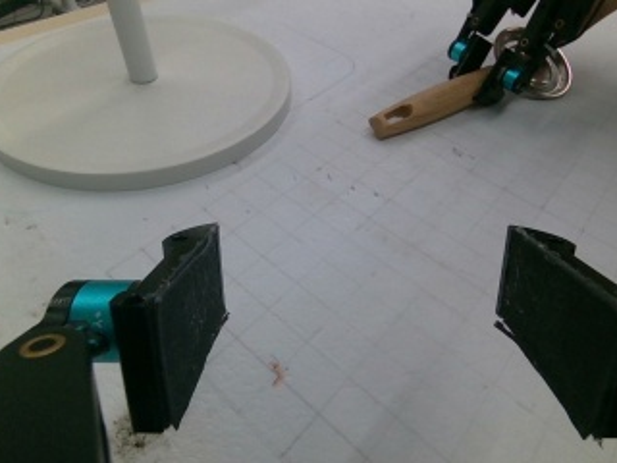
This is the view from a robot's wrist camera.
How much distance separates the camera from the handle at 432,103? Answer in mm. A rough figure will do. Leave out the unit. 287
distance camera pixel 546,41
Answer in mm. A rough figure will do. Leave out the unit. 280
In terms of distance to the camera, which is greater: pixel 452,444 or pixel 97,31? pixel 97,31
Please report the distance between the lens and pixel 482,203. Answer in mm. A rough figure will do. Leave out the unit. 246
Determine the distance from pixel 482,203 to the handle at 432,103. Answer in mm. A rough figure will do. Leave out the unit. 85
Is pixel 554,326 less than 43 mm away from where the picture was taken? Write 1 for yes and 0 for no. 0
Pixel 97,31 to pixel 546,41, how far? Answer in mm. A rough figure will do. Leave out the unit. 342
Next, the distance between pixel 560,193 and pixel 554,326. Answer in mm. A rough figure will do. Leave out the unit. 205
